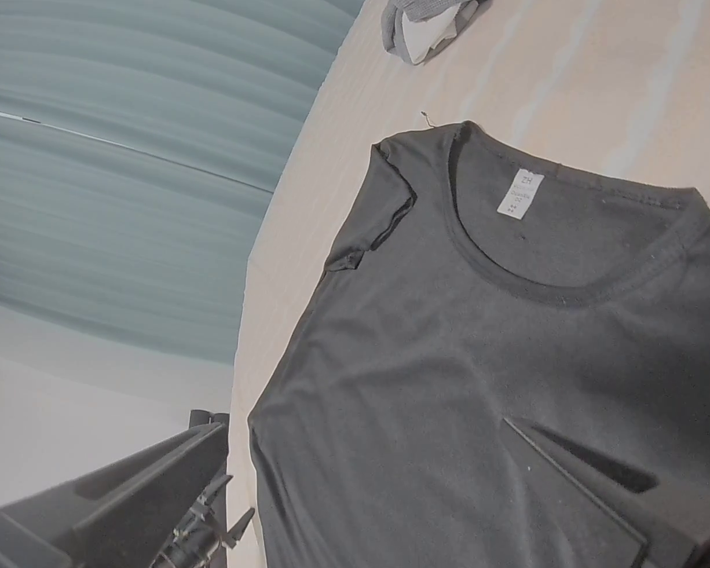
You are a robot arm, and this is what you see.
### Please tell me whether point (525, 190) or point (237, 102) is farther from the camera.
Point (237, 102).

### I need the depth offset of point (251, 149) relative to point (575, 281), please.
1287 mm.

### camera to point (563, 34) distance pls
146 mm.

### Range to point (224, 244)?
1739 mm.

